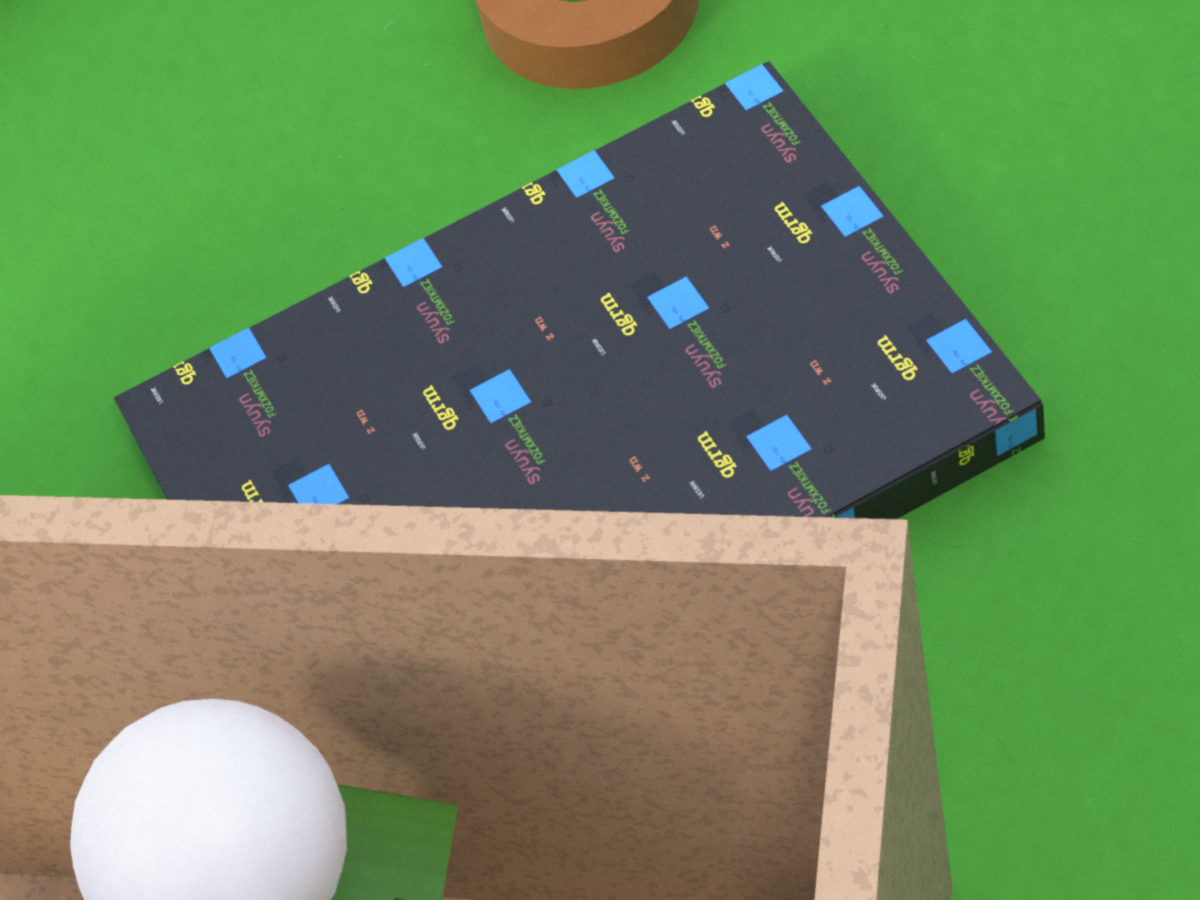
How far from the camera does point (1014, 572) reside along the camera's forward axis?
747 mm

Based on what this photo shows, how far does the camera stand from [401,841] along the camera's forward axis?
62.1 cm

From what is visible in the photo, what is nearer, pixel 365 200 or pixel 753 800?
pixel 753 800

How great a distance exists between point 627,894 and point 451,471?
0.438ft

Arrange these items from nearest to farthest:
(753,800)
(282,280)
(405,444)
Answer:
(753,800)
(405,444)
(282,280)

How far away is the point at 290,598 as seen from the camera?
597 millimetres

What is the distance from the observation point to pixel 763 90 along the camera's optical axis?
82.9cm

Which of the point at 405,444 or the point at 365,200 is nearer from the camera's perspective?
the point at 405,444

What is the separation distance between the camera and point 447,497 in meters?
0.767

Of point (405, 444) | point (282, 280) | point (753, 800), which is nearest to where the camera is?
point (753, 800)

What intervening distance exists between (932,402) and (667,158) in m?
0.116

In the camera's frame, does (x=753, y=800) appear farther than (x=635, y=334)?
No

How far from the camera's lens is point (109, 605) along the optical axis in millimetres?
610

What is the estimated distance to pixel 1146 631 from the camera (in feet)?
2.401

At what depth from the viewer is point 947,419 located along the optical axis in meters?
0.756

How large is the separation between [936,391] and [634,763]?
0.170m

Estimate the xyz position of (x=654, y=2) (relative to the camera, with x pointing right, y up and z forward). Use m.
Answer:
(0.016, 0.133, 0.853)

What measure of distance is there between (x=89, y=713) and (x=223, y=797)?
9.7 centimetres

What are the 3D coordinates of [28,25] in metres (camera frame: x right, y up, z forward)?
(-0.183, 0.136, 0.915)

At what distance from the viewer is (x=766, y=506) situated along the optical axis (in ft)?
2.461

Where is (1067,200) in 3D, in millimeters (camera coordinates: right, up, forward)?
(133, 71, 812)

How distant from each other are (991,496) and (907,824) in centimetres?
20.0

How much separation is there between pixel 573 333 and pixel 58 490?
15.4 centimetres
